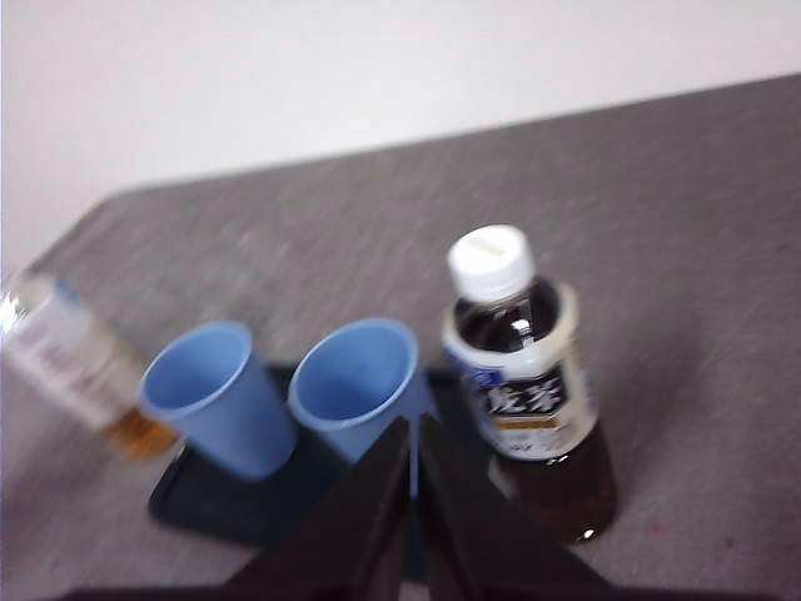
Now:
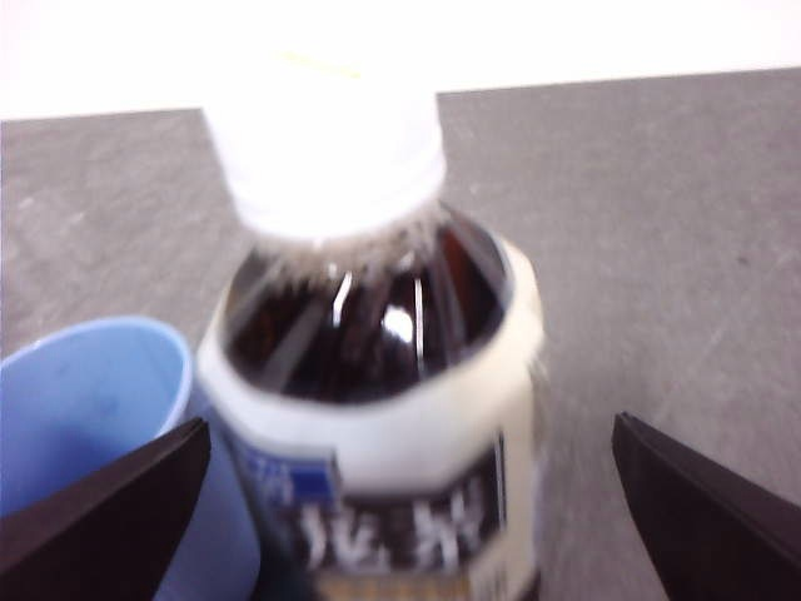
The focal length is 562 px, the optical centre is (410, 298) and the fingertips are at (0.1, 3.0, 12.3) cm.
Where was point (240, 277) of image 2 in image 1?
[458, 309]
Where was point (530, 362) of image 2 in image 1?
[572, 332]
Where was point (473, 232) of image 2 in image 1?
[546, 287]
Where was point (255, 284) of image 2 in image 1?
[466, 313]
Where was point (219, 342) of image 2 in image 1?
[455, 332]
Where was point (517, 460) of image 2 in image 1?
[571, 369]
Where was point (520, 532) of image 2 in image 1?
[576, 399]
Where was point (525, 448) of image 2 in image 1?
[573, 365]
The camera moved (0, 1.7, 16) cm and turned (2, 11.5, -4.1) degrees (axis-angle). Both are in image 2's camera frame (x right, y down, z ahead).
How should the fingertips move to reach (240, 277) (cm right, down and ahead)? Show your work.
Same point in image 1: (458, 309)
Lens distortion: small
Without the rotation = (458, 309) rotated by (-2, -11.5, 4.1) degrees = (343, 328)
Shift in x = 343 - 240 = 103 px
Pixels from centre = 343 - 410 = -67 px
Depth = (focal length * move right - pixels from centre * move ahead) / shift = (562 * 0 - (-67) * 16) / 103 = (0 - (-1072)) / 103 = 1072 / 103 = 10.4 cm
Right of the camera = (x - centre x) * depth / focal length = (240 - 410) * 10.4 / 562 = -3.1 cm
Down from the camera = (y - centre y) * depth / focal length = (277 - 298) * 10.4 / 562 = -0.4 cm
From the fingertips = (right, down, depth) - fingertips = (-3.1, -0.4, 10.4) - (0.1, 3.0, 12.3) = (-3.2, -3.4, -1.9) cm
Is that point where the fingertips would close? no
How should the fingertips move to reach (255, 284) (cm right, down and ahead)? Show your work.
Same point in image 1: (466, 313)
Lens distortion: small
Without the rotation = (466, 313) rotated by (-2, -11.5, 4.1) degrees = (351, 333)
Shift in x = 351 - 255 = 96 px
Pixels from centre = 351 - 410 = -59 px
Depth = (focal length * move right - pixels from centre * move ahead) / shift = (562 * 0 - (-59) * 16) / 96 = (0 - (-944)) / 96 = 944 / 96 = 9.8 cm
Right of the camera = (x - centre x) * depth / focal length = (255 - 410) * 9.8 / 562 = -2.7 cm
Down from the camera = (y - centre y) * depth / focal length = (284 - 298) * 9.8 / 562 = -0.2 cm
From the fingertips = (right, down, depth) - fingertips = (-2.7, -0.2, 9.8) - (0.1, 3.0, 12.3) = (-2.8, -3.2, -2.5) cm
Is that point where the fingertips would close? no
